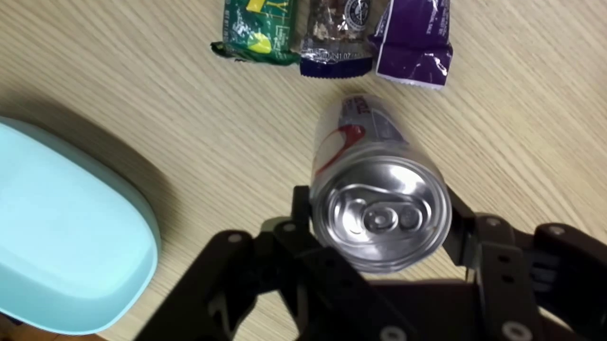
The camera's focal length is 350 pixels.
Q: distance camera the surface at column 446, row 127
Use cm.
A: 23.6 cm
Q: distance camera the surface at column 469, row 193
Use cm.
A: 25.7 cm
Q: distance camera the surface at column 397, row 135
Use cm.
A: 14.8 cm
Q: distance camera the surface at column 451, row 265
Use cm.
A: 28.6 cm
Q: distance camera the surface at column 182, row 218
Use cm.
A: 28.6 cm
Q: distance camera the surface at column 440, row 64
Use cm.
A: 19.1 cm
